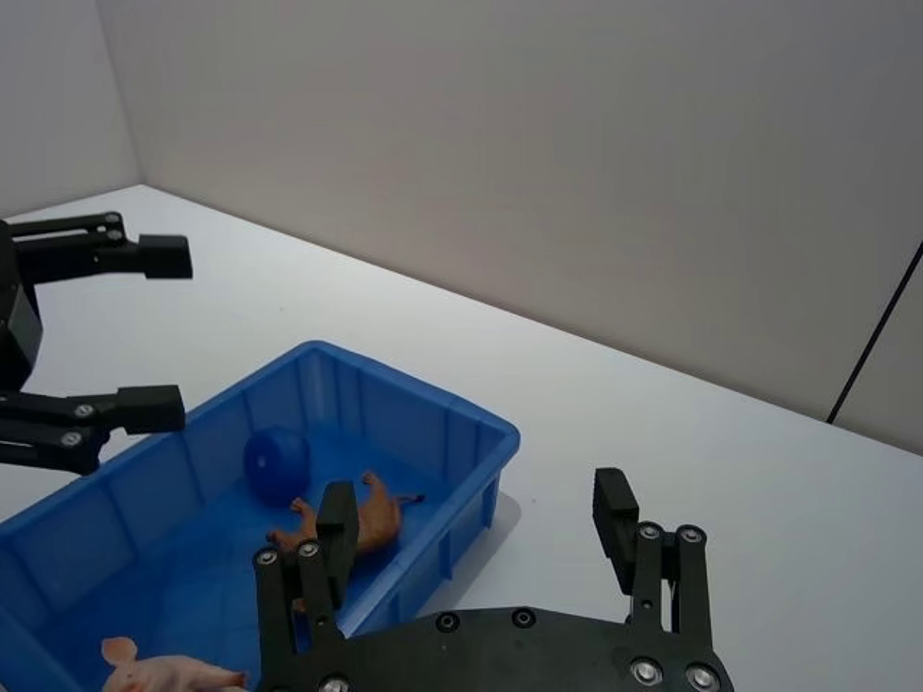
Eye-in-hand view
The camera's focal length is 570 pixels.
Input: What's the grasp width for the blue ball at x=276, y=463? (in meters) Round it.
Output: About 0.04 meters.
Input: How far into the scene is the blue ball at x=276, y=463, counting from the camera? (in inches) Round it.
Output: About 14 inches.
